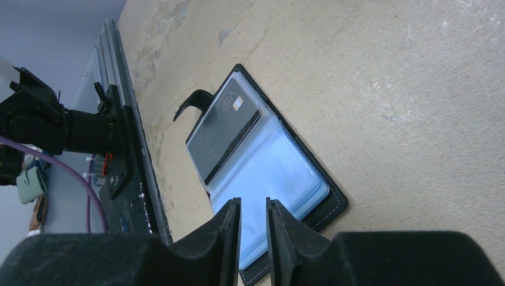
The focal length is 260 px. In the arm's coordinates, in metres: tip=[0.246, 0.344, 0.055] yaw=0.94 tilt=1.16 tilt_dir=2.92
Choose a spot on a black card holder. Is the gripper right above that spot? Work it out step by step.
Black card holder: pixel (325, 213)
Going straight down, the gripper lands at: (290, 192)
Error right in the picture ~ 0.022 m
Error up in the picture ~ -0.013 m
Picture right, in the arm's axes = (cos(yaw), sin(yaw)) = (cos(0.94), sin(0.94)) = (0.590, 0.808)
Picture up, in the arm's axes = (-sin(yaw), cos(yaw)) = (-0.808, 0.590)
Move = error right * picture right + error up * picture up = 0.022 * (0.590, 0.808) + (-0.013) * (-0.808, 0.590) = (0.023, 0.010) m
New position = tip + move = (0.246, 0.344) + (0.023, 0.010) = (0.269, 0.354) m
Distance to move = sqrt(0.023**2 + 0.010**2) = 0.025 m
Lined up (within 0.02 m)? 0.025 >= 0.02, so no
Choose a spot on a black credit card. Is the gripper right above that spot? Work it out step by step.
Black credit card: pixel (232, 117)
Going straight down, the gripper lands at: (290, 192)
Error right in the picture ~ -0.055 m
Error up in the picture ~ 0.064 m
Picture right, in the arm's axes = (cos(yaw), sin(yaw)) = (cos(0.94), sin(0.94)) = (0.590, 0.808)
Picture up, in the arm's axes = (-sin(yaw), cos(yaw)) = (-0.808, 0.590)
Move = error right * picture right + error up * picture up = -0.055 * (0.590, 0.808) + 0.064 * (-0.808, 0.590) = (-0.084, -0.007) m
New position = tip + move = (0.246, 0.344) + (-0.084, -0.007) = (0.162, 0.337) m
Distance to move = sqrt((-0.084)**2 + (-0.007)**2) = 0.084 m
Lined up (within 0.02 m)? 0.084 >= 0.02, so no
